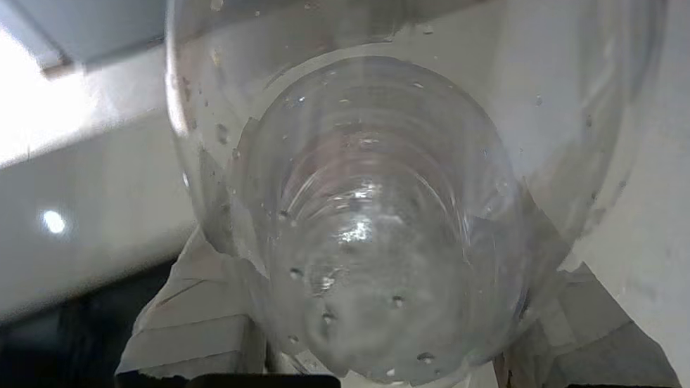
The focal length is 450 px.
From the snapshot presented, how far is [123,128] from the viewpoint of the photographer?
1.848ft

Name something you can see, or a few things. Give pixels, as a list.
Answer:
- bottle (383, 159)

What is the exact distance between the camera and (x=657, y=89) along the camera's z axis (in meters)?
0.501

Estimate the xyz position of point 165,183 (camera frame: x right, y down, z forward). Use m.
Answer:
(-0.209, -0.012, 0.520)

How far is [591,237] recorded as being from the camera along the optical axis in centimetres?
44.4

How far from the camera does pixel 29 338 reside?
449 mm

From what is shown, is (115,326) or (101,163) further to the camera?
(101,163)

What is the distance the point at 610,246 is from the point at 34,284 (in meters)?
0.593

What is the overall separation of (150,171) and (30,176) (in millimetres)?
159

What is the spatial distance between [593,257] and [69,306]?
527 mm

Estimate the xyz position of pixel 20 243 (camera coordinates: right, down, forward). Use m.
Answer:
(-0.374, 0.057, 0.507)

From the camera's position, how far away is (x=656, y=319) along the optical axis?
410mm

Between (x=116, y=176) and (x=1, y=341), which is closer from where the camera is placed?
(x=1, y=341)

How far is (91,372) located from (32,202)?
23.0 centimetres

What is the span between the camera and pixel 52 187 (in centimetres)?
53.5

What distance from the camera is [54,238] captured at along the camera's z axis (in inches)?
19.94

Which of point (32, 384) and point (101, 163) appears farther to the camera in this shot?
point (101, 163)

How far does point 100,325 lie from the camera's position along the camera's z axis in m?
0.454
